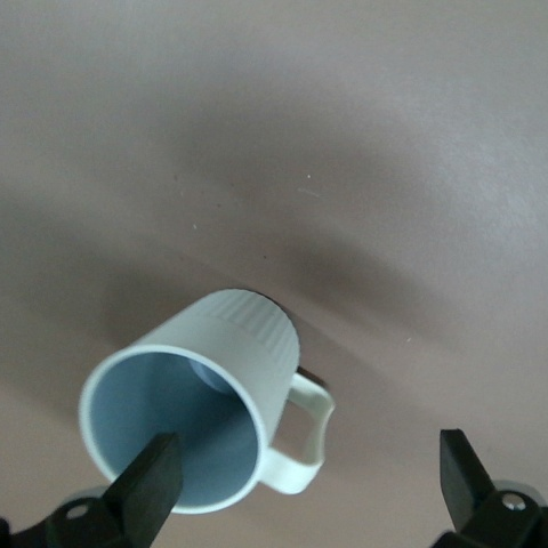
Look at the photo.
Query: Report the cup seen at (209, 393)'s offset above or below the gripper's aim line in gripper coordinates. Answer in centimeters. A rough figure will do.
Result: 3 cm down.
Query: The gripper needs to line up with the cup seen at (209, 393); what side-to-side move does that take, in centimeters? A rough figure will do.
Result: 7 cm to the left.
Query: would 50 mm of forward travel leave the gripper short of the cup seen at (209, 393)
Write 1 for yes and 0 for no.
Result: 1
